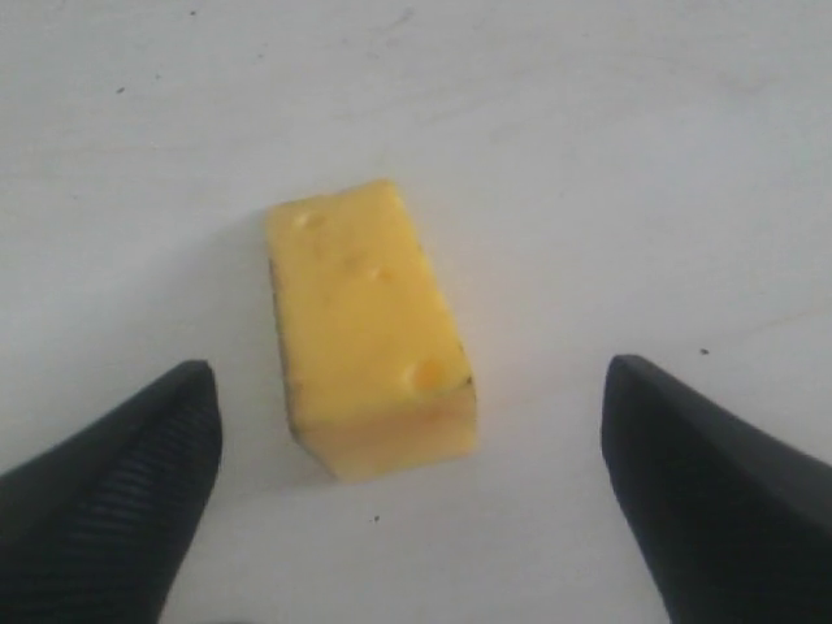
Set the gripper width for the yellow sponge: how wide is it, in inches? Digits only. 1.3
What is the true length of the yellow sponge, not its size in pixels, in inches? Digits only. 2.6
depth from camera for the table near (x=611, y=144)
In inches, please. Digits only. 6.6
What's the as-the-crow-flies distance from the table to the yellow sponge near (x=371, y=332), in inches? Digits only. 3.5
